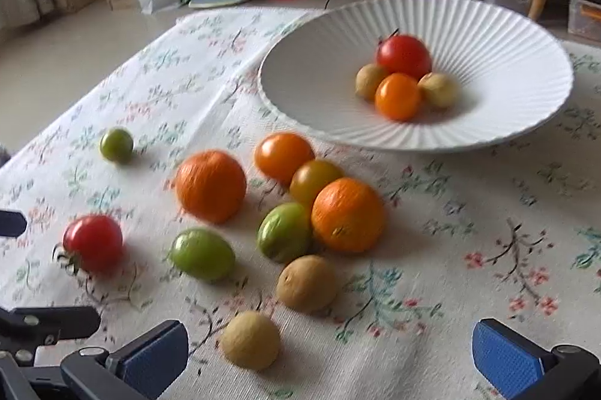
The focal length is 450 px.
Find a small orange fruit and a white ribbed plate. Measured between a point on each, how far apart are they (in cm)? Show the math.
Small orange fruit: pixel (349, 216), depth ≈ 21.5 cm
White ribbed plate: pixel (512, 71), depth ≈ 28.4 cm
Gap across the image ≈ 15.8 cm
Depth gap = 28.4 − 21.5 = 6.9 cm
Straight-line distance = √(gap across the image² + depth gap²) = √(15.8² + 6.9²) = 17.2 cm
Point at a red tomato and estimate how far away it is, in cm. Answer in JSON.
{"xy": [401, 54], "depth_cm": 29.8}
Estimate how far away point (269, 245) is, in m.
0.22
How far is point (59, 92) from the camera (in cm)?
120.6
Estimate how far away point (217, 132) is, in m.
0.32
